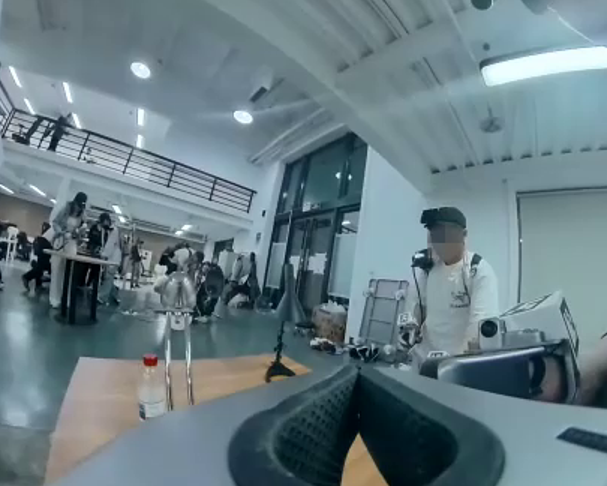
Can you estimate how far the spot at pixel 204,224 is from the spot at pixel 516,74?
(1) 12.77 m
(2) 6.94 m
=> 2
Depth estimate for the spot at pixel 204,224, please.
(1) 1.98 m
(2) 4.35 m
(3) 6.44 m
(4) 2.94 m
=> 3
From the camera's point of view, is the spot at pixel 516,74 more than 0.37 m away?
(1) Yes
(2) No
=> 1
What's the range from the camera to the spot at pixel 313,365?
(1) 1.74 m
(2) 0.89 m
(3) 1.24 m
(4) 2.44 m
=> 4
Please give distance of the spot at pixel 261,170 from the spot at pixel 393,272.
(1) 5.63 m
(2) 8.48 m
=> 1
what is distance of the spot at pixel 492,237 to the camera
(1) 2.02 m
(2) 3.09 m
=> 1
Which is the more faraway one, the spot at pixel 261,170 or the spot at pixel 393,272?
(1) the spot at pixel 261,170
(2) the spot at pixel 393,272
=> 1
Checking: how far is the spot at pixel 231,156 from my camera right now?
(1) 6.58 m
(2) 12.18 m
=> 1
